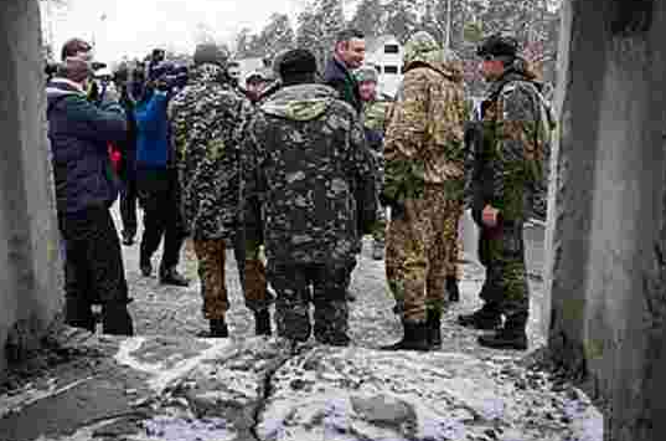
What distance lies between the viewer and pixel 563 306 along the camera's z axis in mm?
2317

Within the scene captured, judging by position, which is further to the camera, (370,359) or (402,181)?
(402,181)

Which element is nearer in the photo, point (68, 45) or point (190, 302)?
point (68, 45)

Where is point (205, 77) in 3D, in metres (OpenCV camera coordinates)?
(-0.82, -0.91, 4.39)

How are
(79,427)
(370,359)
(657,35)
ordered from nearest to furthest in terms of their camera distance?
(657,35) < (79,427) < (370,359)

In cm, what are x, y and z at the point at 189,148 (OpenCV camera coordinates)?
(-90, -45, 430)

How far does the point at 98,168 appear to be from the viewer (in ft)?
12.9

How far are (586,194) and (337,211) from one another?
4.85 feet

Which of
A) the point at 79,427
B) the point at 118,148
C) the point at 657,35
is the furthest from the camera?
the point at 118,148

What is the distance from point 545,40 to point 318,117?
38.2 metres

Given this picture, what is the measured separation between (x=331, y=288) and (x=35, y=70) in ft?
5.83

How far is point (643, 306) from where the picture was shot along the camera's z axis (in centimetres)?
154

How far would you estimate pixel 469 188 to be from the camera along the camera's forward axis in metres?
4.56

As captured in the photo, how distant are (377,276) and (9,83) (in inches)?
183

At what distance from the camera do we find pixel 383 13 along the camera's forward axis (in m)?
59.6

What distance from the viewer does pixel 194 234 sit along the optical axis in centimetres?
434

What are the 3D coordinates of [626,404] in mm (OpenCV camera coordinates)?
(702, 439, 1674)

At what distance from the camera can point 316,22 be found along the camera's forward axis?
163 feet

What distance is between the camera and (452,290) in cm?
583

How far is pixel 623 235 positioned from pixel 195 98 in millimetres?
3118

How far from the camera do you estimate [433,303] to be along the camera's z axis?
14.9 ft

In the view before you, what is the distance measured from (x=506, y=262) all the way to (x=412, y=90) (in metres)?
1.24
